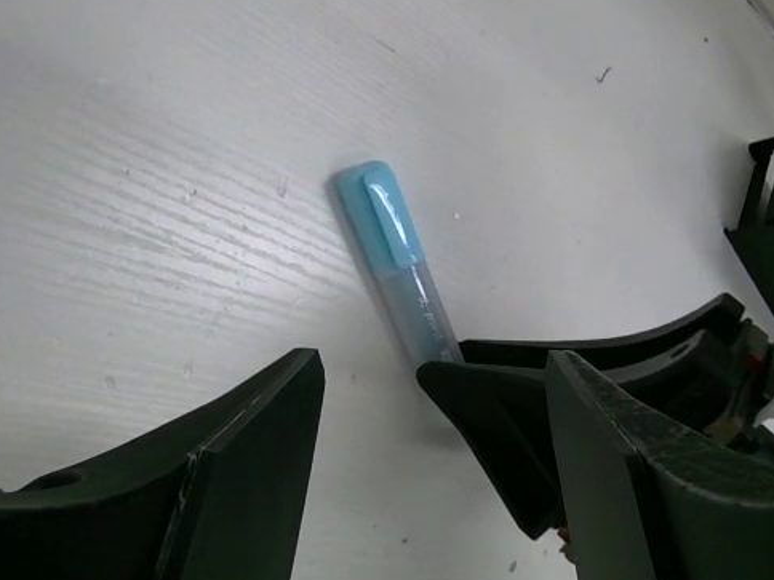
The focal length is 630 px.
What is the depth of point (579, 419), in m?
0.110
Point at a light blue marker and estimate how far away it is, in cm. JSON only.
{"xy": [373, 200], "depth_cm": 24.8}
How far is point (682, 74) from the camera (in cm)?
46.8
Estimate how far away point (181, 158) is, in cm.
21.5
